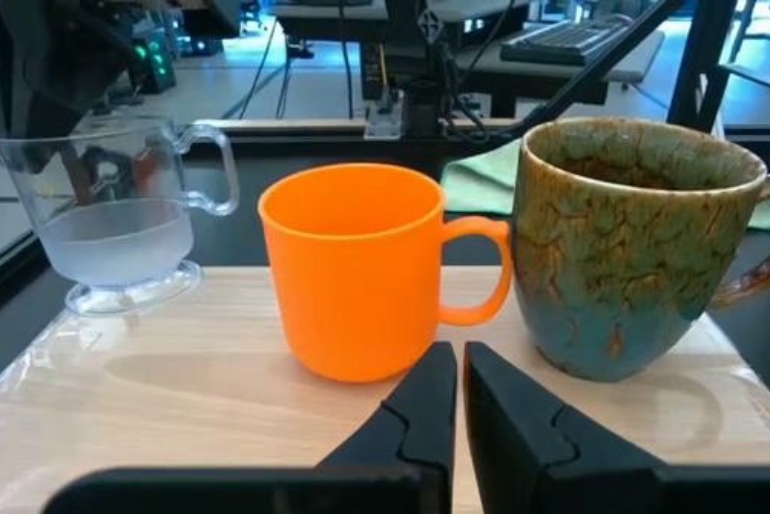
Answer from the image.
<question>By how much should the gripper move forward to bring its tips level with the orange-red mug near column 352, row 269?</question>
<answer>Approximately 0.094 m.</answer>
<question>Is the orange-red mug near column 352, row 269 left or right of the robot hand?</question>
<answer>left</answer>
